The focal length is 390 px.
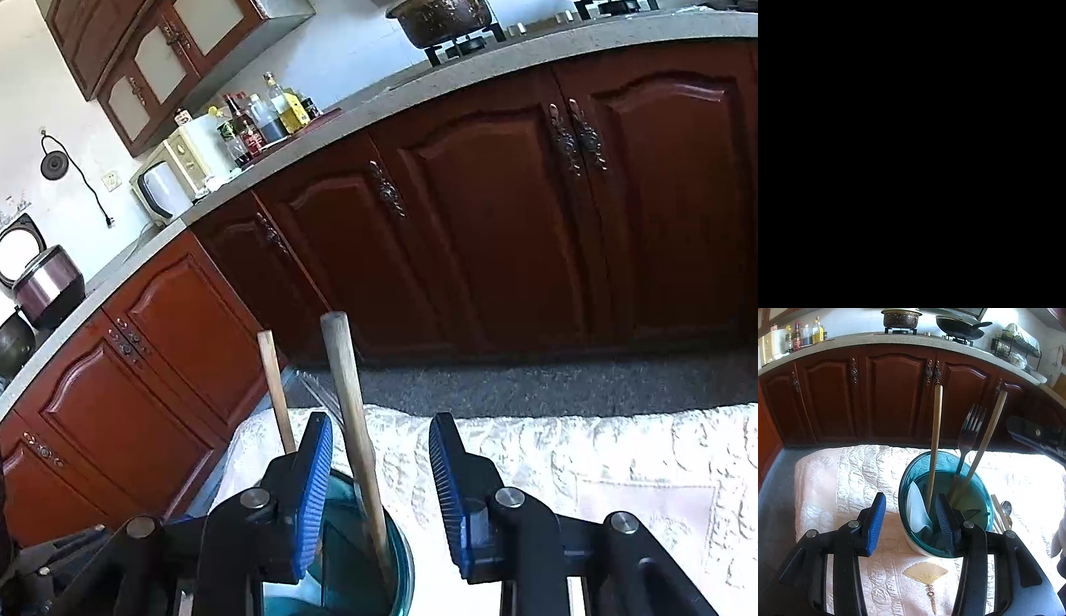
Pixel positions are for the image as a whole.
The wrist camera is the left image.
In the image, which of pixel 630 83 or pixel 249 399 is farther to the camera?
pixel 249 399

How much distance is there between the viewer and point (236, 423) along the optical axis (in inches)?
51.57

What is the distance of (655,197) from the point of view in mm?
572

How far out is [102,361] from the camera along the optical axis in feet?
3.047

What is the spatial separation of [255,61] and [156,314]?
1.054m

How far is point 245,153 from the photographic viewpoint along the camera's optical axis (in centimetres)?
124.6

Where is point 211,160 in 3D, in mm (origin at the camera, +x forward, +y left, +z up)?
(1284, 626, 565)

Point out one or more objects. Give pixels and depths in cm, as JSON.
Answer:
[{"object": "teal cup", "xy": [401, 591], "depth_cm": 14.6}]

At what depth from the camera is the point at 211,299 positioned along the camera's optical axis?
126.9 centimetres

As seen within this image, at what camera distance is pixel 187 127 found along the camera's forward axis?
120.3cm

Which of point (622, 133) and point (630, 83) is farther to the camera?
point (622, 133)

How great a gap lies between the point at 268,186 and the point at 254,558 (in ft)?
3.307

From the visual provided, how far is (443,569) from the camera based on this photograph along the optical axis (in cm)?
23.7

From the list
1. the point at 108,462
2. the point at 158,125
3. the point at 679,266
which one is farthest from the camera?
the point at 158,125

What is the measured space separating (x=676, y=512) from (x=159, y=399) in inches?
50.43

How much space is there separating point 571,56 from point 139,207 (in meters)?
1.779

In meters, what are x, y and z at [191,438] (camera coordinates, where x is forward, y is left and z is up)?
(1.142, 0.640, -0.438)

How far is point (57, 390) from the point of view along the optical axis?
0.798 metres
